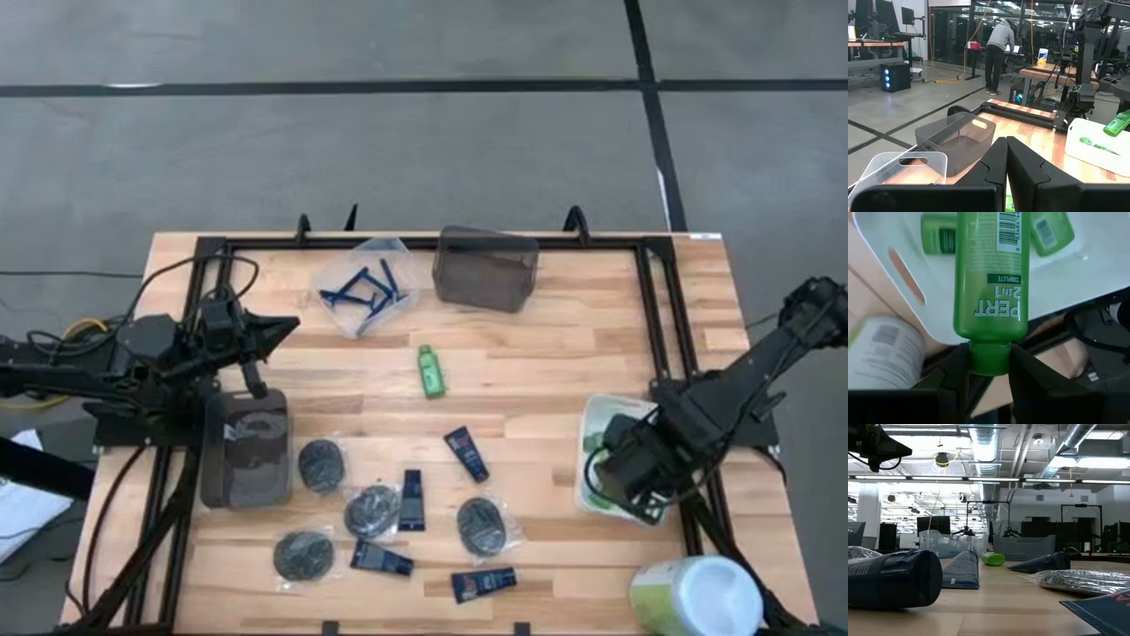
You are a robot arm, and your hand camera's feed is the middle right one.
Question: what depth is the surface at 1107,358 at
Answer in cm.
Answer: approx. 29.8 centimetres

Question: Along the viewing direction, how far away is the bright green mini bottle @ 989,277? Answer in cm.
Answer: approx. 8.8 centimetres

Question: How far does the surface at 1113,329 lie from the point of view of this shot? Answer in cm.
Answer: approx. 25.4 centimetres

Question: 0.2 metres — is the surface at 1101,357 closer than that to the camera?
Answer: no

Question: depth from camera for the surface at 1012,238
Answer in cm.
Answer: approx. 8.9 centimetres

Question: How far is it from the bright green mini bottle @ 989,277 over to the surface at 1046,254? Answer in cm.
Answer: approx. 13.0 centimetres

